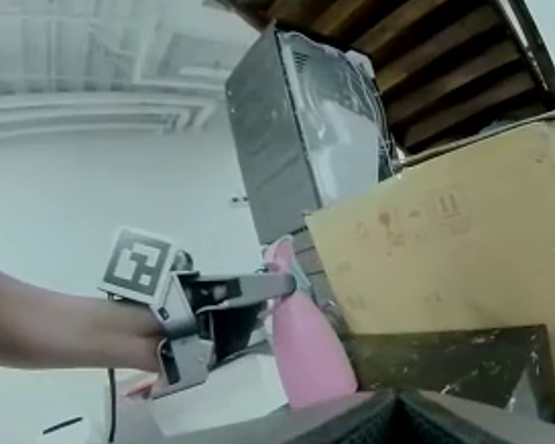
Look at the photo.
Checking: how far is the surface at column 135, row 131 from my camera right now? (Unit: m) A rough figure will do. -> Approximately 2.81 m.
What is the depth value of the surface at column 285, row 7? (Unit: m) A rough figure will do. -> Approximately 1.78 m.
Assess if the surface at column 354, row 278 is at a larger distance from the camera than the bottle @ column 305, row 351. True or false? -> True.
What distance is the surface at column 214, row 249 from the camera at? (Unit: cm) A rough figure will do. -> Approximately 292 cm.
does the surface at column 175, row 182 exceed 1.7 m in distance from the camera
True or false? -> True.
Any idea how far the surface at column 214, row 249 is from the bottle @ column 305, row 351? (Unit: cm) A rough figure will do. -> Approximately 265 cm.
